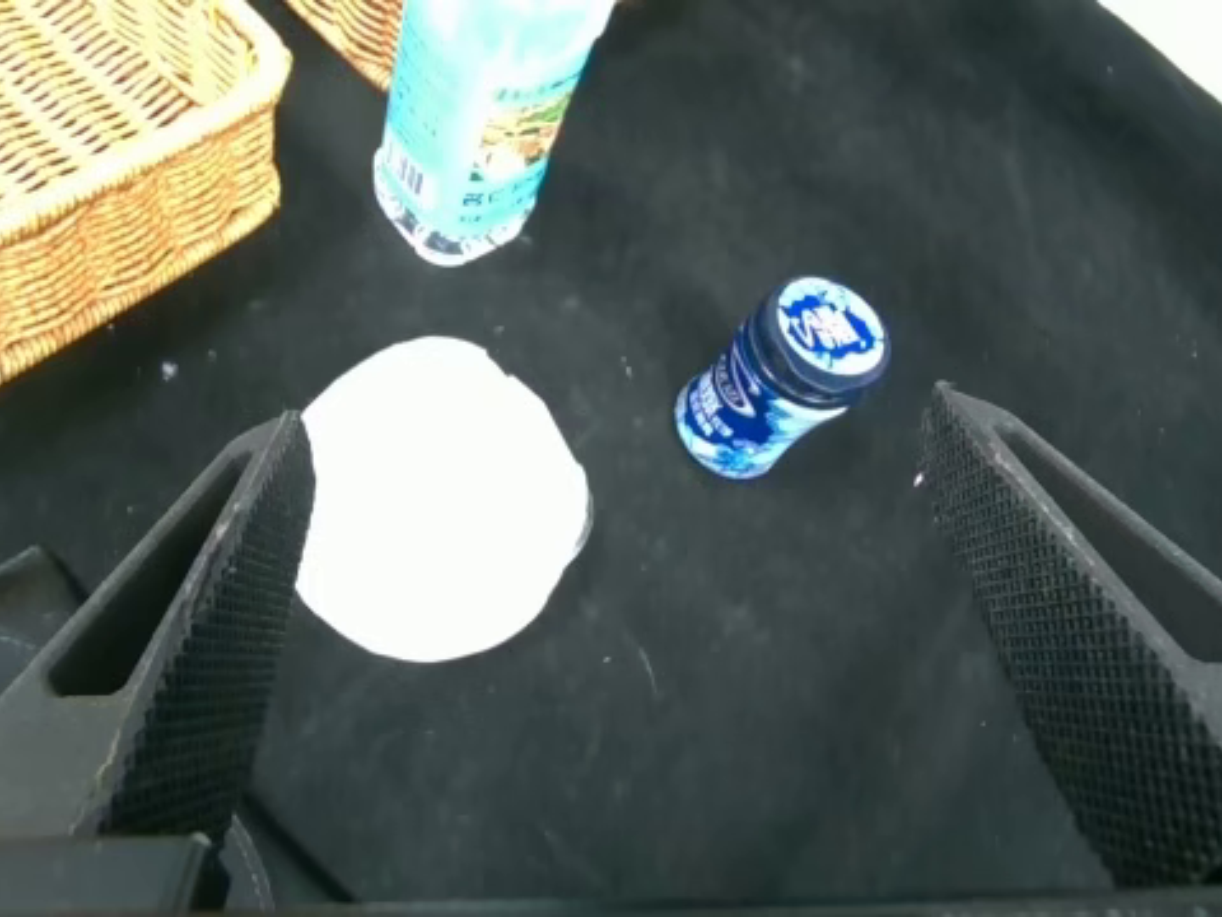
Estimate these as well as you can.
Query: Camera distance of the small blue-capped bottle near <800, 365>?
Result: Approximately 27.5 cm.
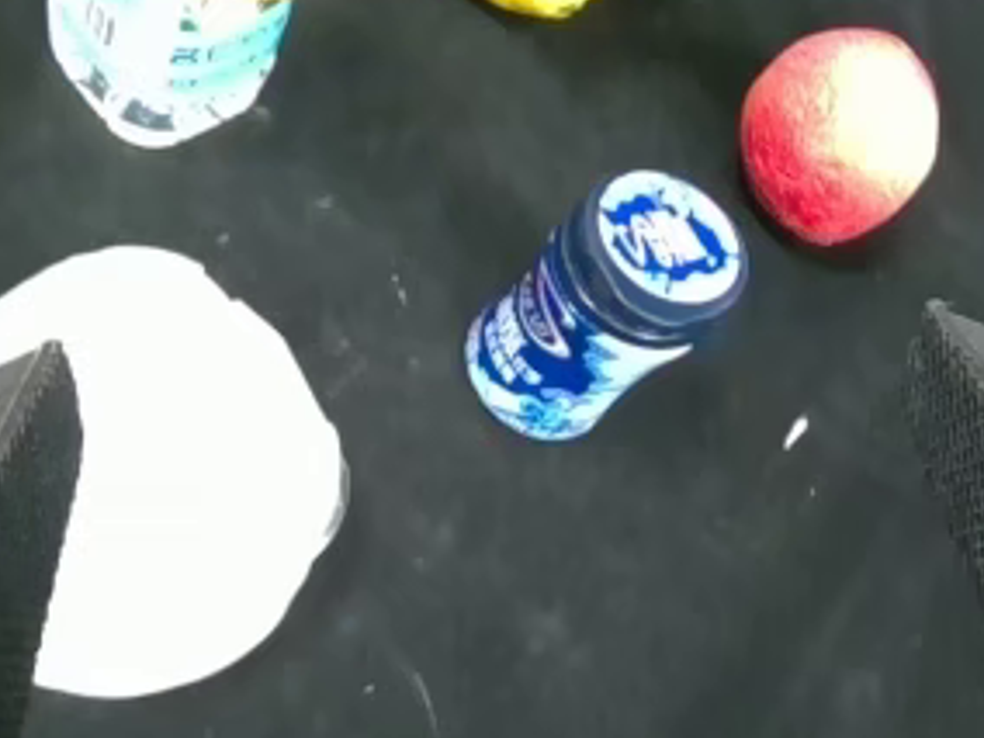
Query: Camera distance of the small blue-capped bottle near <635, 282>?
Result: Approximately 27.6 cm.
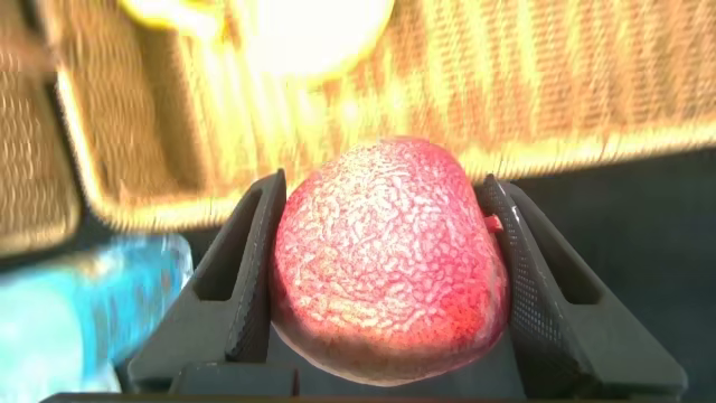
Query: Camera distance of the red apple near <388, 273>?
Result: Approximately 8.6 cm.
